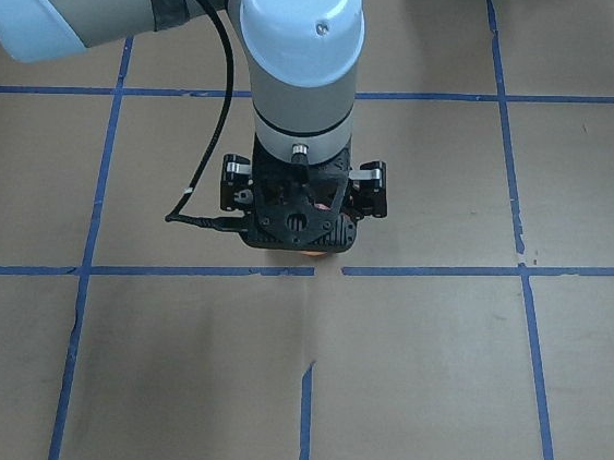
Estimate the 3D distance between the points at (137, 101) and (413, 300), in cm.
42.5
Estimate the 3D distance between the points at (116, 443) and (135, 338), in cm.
10.5
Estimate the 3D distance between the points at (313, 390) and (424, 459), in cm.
13.2
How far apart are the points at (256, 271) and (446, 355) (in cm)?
22.8
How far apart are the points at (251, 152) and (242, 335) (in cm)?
23.0
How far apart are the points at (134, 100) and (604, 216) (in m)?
0.594
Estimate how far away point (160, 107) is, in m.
0.948
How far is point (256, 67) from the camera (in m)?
0.496
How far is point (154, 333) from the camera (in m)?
0.811
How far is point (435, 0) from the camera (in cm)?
105.5
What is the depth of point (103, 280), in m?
0.836
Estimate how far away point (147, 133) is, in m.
0.935
